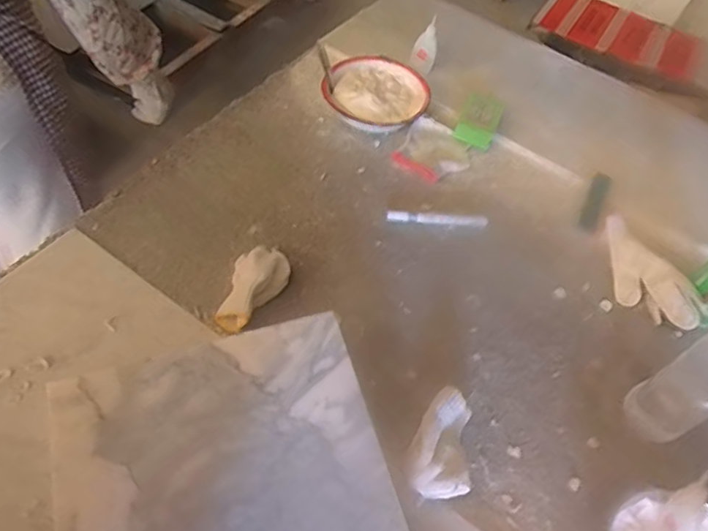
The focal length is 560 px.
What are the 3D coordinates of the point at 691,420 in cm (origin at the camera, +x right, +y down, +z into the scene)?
(34.9, 16.1, 60.6)

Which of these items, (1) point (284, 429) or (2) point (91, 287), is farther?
(2) point (91, 287)

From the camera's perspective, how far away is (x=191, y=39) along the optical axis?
1.865 meters

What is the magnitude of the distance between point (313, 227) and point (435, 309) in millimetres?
198

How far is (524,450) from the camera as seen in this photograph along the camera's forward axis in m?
0.622

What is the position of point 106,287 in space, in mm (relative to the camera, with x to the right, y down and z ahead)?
(-291, 26, 648)

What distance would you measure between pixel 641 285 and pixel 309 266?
0.424m

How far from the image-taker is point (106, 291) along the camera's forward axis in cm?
64.5

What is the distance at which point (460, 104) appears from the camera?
0.940m

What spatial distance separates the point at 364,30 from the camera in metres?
1.057

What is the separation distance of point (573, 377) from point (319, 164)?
0.444m

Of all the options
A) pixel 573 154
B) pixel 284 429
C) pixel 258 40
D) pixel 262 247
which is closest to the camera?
pixel 284 429

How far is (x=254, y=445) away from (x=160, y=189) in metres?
0.388

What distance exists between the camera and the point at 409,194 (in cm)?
81.9

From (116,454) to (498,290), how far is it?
490mm

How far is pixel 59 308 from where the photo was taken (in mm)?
616

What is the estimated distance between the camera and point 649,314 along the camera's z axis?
2.406 feet

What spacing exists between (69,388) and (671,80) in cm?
147.9

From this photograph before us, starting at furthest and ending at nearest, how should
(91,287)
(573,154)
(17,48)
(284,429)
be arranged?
1. (573,154)
2. (17,48)
3. (91,287)
4. (284,429)

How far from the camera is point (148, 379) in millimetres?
557

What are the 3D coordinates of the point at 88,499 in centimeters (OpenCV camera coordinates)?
(-24.1, 21.2, 49.7)

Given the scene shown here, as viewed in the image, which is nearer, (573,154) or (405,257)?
(405,257)

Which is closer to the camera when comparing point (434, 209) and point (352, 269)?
point (352, 269)
